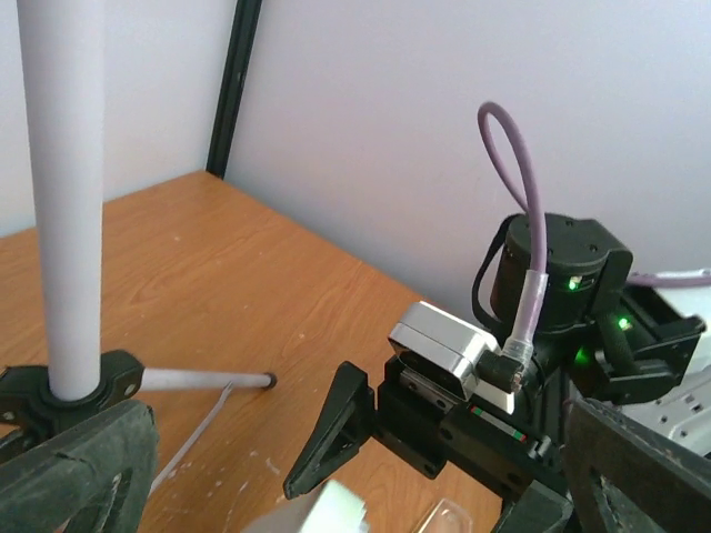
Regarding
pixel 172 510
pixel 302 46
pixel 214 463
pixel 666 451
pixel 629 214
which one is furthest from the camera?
pixel 302 46

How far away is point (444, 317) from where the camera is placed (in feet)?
0.681

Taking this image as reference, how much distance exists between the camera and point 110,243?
2.016 ft

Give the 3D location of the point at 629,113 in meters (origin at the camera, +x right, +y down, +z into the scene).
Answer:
(0.375, -0.208, 0.581)

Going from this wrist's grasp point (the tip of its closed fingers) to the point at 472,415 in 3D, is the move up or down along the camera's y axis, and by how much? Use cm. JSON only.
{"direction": "down", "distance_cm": 4.4}

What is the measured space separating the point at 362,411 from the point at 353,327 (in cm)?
38.6

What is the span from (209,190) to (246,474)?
543 millimetres

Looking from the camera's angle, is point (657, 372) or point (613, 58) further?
point (613, 58)

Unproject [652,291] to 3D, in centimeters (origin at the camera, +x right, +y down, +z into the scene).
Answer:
(21.7, 1.7, 31.1)

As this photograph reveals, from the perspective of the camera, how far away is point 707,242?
60.5cm

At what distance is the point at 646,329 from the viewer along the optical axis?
11.33 inches

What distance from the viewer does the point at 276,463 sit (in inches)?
17.74

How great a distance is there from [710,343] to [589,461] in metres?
0.278

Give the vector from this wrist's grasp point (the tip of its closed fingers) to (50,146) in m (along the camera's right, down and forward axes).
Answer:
(-0.089, -0.070, 0.031)

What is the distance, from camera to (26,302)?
0.493m

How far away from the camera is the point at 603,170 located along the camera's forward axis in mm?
622

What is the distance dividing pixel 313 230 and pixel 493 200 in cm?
35.3

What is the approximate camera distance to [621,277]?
259mm

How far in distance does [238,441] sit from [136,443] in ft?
1.322

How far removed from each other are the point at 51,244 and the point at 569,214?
682 millimetres

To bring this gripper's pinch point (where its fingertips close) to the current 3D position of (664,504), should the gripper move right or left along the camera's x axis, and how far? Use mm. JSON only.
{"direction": "right", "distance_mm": 45}

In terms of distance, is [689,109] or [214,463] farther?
[689,109]

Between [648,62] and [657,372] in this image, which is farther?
[648,62]

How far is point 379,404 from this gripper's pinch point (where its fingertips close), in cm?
19.8

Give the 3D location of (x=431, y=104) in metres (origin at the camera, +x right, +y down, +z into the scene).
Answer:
(0.128, -0.261, 0.694)

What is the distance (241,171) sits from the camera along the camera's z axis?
35.38 inches

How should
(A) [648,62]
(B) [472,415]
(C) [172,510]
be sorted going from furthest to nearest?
(A) [648,62], (C) [172,510], (B) [472,415]
